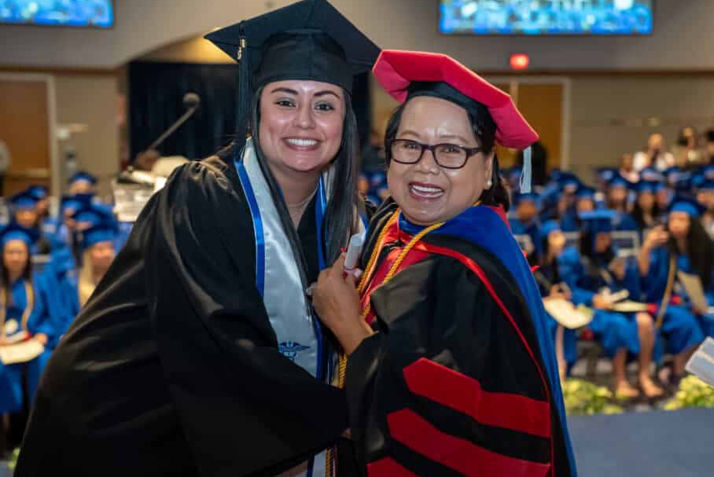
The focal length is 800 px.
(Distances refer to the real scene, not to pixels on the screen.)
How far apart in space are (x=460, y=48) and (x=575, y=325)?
25.3ft

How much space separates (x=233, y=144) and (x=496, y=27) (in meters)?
10.8

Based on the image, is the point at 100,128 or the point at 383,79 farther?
the point at 100,128

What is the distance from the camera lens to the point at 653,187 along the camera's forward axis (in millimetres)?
8669

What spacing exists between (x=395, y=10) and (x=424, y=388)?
10794mm

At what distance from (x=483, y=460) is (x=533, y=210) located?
19.7 ft

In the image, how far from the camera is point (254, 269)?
168 cm

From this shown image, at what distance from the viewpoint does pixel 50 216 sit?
28.3 feet

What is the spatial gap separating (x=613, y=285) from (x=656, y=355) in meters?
0.66

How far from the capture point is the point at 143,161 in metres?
5.39

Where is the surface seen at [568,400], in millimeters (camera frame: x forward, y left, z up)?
(3996, -1050, -806)

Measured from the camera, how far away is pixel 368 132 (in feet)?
43.6

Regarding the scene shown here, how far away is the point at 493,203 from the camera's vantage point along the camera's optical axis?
1716mm

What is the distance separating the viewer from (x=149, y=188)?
2745 millimetres

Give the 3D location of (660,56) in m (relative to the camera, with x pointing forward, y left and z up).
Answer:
(12.81, -4.85, 2.90)

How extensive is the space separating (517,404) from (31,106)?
11.6m

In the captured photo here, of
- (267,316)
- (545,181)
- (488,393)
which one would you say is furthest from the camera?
(545,181)

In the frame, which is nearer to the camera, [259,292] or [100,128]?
[259,292]

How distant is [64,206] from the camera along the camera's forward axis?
726cm

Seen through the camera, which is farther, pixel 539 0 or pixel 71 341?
pixel 539 0

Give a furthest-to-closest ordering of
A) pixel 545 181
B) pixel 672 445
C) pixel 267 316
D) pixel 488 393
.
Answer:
pixel 545 181, pixel 672 445, pixel 267 316, pixel 488 393

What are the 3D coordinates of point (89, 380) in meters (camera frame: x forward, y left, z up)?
(1.64, 0.55, -0.29)

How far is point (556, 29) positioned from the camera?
479 inches
